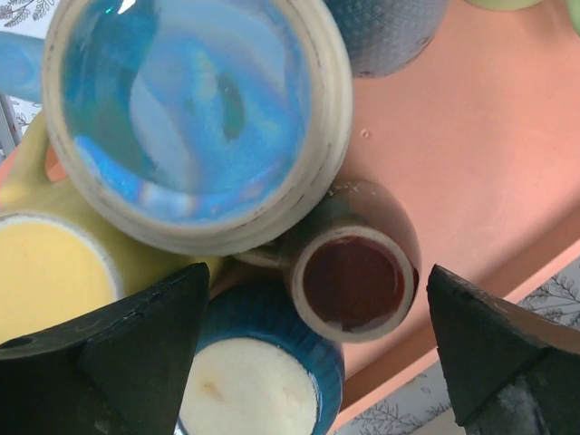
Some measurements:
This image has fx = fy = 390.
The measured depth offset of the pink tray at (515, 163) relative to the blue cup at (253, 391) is 29 mm.
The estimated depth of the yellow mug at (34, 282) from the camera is 128 mm.
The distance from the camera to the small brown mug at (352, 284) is 131 mm.
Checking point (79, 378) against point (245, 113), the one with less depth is point (79, 378).
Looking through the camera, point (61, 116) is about 104 mm away.
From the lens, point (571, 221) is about 191 mm away.
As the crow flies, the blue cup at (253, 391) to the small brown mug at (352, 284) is 73 mm.
